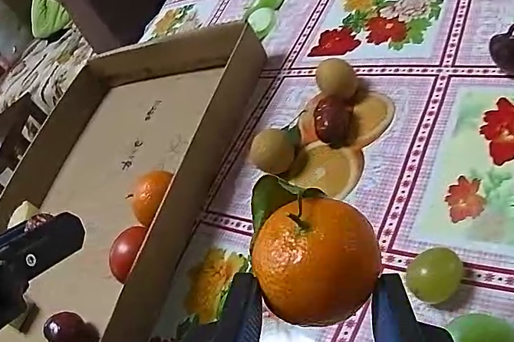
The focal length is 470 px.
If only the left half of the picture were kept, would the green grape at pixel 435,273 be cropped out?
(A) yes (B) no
A
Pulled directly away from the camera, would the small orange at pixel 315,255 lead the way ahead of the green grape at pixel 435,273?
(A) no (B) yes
A
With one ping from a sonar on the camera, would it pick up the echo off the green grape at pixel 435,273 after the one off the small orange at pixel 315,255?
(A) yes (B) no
A
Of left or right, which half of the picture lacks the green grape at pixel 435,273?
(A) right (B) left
B
